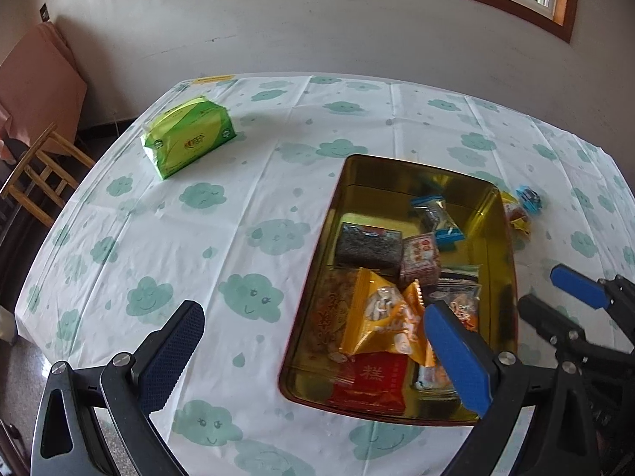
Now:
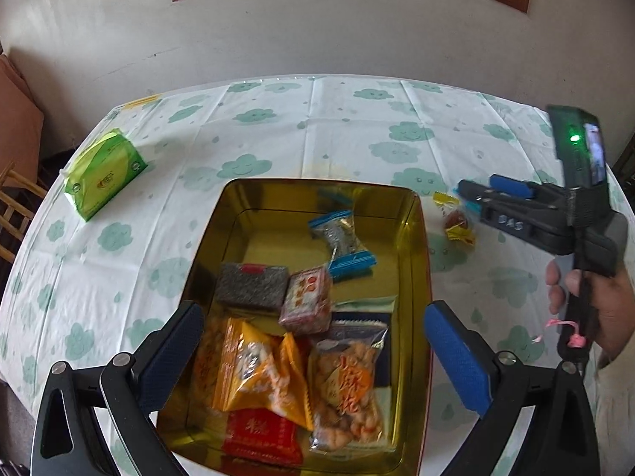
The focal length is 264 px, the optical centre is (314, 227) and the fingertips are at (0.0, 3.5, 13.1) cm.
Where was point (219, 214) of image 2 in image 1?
[341, 181]
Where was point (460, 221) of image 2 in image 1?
[522, 215]
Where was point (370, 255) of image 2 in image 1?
[460, 232]
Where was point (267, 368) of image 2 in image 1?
[403, 307]
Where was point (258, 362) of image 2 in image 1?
[392, 304]
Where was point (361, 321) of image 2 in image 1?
[460, 280]
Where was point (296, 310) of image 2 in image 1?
[417, 264]
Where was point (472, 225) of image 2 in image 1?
[529, 220]
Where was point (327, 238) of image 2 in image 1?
[428, 214]
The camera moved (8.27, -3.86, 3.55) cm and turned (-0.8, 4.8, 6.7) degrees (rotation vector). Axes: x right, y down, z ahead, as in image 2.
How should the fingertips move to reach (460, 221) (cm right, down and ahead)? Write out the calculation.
Match in image 1: (522, 215)
Lens distortion: too large to triangulate
Estimated depth ≈ 22.4 cm
Right of the camera ≈ 14.0 cm
Down from the camera ≈ -0.6 cm
From the fingertips = (right, down, depth) − fingertips = (14.0, -0.6, 22.4) − (0.0, 3.5, 13.1) = (14.0, -4.1, 9.3) cm
Between the fingers? no
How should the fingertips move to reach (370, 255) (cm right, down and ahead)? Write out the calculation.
Match in image 1: (460, 232)
Lens distortion: too large to triangulate
Estimated depth ≈ 22.2 cm
Right of the camera = (x − centre x) × depth ÷ focal length = (370 − 314) × 22.2 ÷ 264 = 4.7 cm
Down from the camera = (y − centre y) × depth ÷ focal length = (255 − 227) × 22.2 ÷ 264 = 2.4 cm
From the fingertips = (right, down, depth) − fingertips = (4.7, 2.4, 22.2) − (0.0, 3.5, 13.1) = (4.7, -1.1, 9.1) cm
Between the fingers? no
